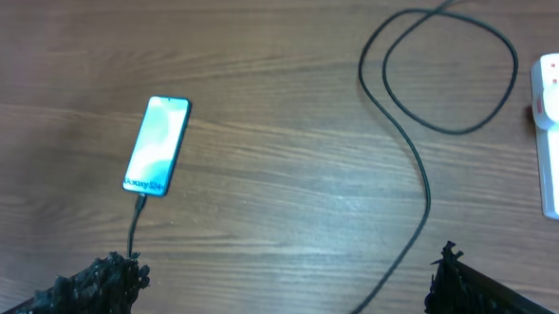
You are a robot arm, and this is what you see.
**Let me know the depth of the thin black charger at (382,281).**
Roughly 36.7 cm from the viewpoint.

**I want to know how far the point at (183,46) is from the thin black charger at (382,281).**
Just about 47.8 cm.

**How long would a straight line from the point at (232,35) to the point at (27,121) be?**
40.3 cm or so.

**How far off is the point at (183,46) from whoever took this picture?**
Approximately 53.6 cm.

**depth of the point at (346,34)**
Somewhere near 47.5 cm.

**From the camera, how far is the point at (161,93)?**
51.7 cm, roughly.

